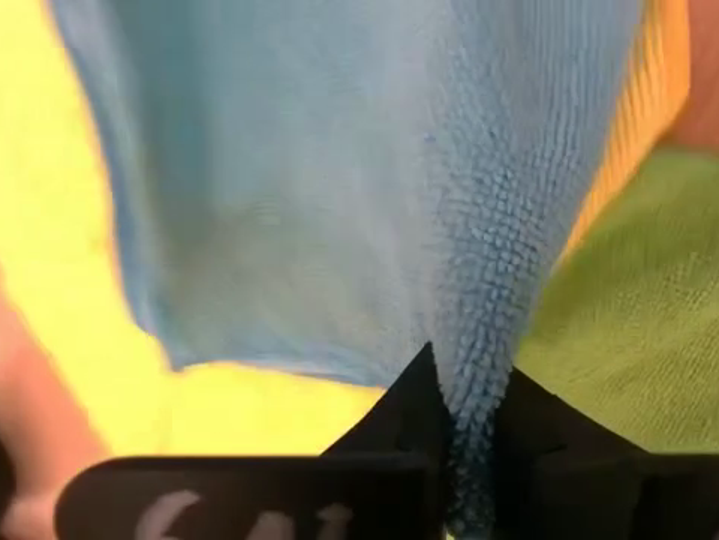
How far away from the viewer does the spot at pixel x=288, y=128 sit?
Roughly 0.170 m.
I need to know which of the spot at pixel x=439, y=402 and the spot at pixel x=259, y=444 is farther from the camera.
The spot at pixel x=259, y=444.
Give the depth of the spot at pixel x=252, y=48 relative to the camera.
Roughly 0.166 m.
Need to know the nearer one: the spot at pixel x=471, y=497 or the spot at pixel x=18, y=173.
The spot at pixel x=471, y=497.
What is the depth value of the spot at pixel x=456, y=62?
Roughly 0.134 m.
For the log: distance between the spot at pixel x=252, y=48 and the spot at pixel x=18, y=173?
Roughly 0.136 m.
